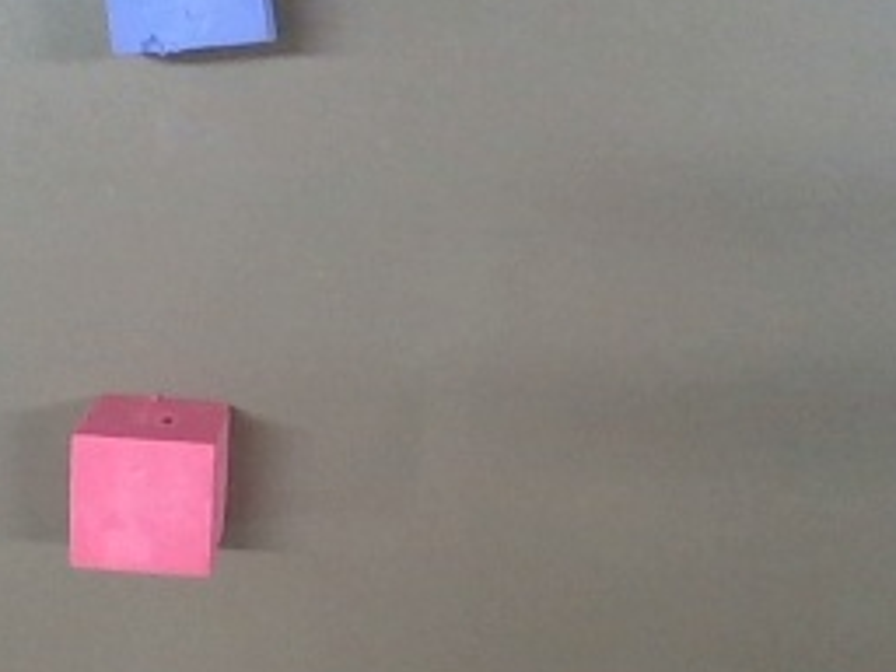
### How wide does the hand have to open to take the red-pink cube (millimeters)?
65 millimeters

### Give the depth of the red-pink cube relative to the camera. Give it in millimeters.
564 millimeters

